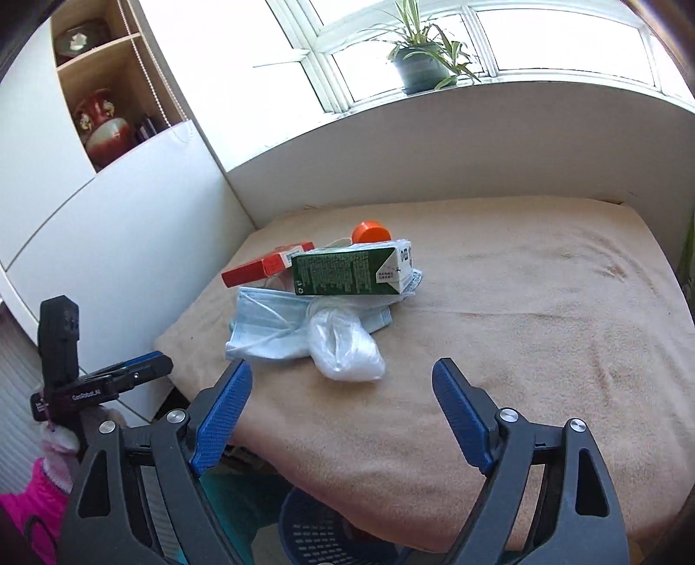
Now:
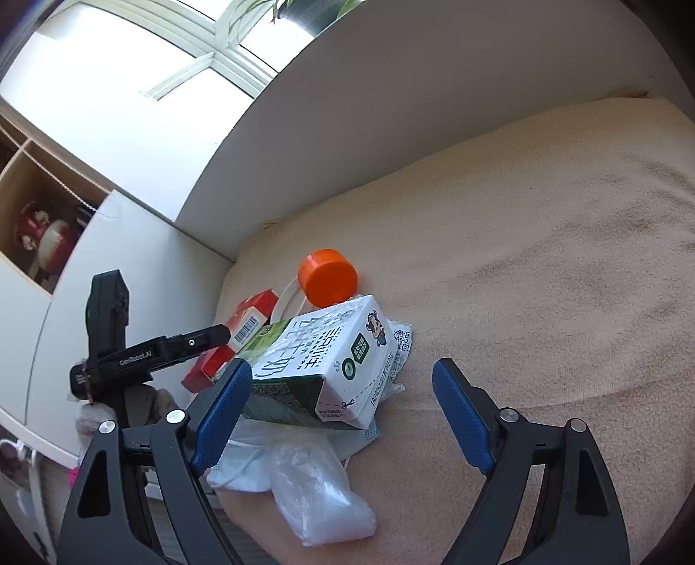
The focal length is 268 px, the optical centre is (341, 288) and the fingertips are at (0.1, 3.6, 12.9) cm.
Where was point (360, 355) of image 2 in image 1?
[395, 266]
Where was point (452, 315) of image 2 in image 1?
[447, 272]
